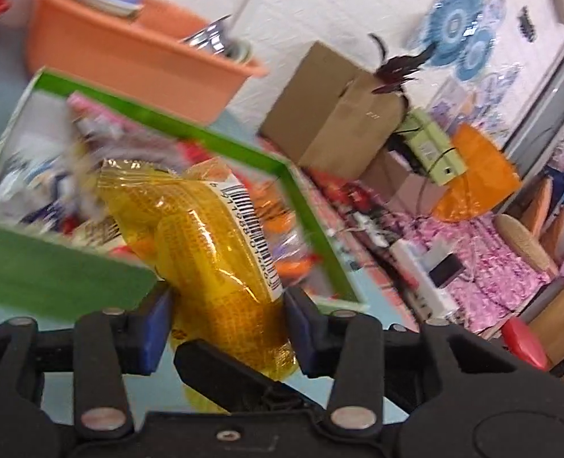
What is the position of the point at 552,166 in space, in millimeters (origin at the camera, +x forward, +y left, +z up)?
(2575, -1964, 394)

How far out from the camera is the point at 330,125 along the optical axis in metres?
0.859

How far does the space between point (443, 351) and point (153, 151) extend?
0.831 feet

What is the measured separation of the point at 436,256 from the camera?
0.804m

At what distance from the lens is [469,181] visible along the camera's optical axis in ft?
4.167

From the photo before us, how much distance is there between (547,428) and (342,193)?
87.5 centimetres

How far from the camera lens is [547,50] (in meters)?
1.570

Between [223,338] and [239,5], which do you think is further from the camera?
[239,5]

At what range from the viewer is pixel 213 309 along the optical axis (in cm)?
12.7

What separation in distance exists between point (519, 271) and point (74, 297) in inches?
66.54

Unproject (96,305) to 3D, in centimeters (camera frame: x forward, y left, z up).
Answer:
(23.0, 10.8, -4.7)

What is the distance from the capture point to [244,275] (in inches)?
5.19

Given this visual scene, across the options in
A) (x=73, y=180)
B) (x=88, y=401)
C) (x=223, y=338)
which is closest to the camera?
(x=88, y=401)

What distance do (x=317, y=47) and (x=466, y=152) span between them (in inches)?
27.04

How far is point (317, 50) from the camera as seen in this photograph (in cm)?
85.7

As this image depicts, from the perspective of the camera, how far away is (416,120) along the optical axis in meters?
1.036

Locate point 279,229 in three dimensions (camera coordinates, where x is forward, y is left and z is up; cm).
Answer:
(30.7, 0.2, 0.0)

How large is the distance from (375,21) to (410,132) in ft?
0.977

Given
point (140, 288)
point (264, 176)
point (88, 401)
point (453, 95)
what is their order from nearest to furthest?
point (88, 401)
point (140, 288)
point (264, 176)
point (453, 95)

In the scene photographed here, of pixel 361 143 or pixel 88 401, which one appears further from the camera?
pixel 361 143

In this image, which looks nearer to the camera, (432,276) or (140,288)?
(140,288)

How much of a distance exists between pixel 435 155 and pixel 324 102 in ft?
1.170

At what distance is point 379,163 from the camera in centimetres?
103.5
